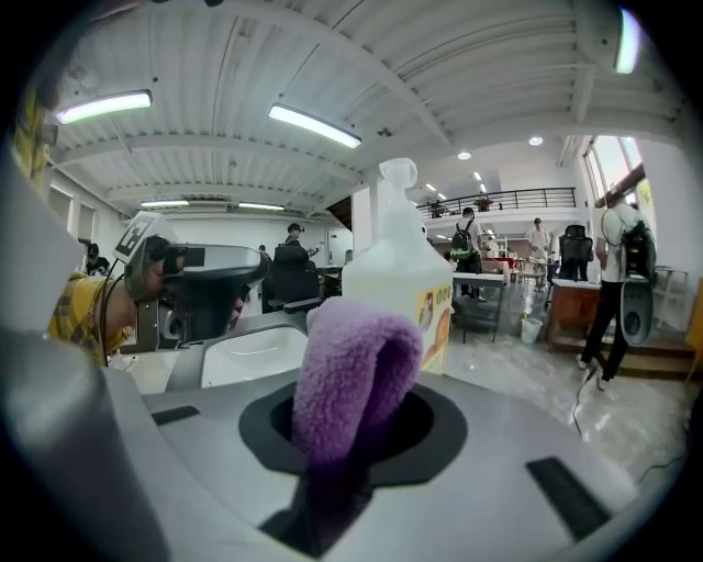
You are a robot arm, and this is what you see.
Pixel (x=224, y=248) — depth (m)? Around 0.14 m
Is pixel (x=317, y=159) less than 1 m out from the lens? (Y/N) N
